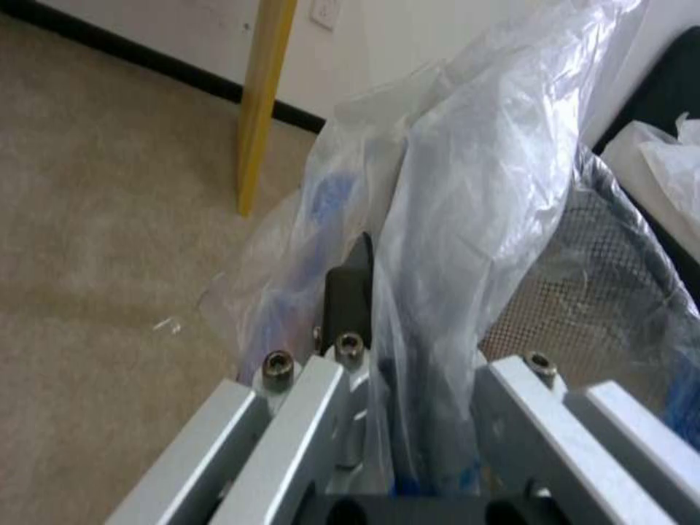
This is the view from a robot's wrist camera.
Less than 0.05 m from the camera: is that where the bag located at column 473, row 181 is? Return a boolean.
false
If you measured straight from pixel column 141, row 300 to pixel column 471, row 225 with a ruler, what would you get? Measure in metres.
0.676
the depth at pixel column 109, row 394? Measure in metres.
0.523
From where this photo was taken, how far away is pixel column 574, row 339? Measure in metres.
0.190
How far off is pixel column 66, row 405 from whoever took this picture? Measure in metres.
0.493
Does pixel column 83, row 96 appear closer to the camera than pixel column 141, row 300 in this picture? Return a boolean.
false
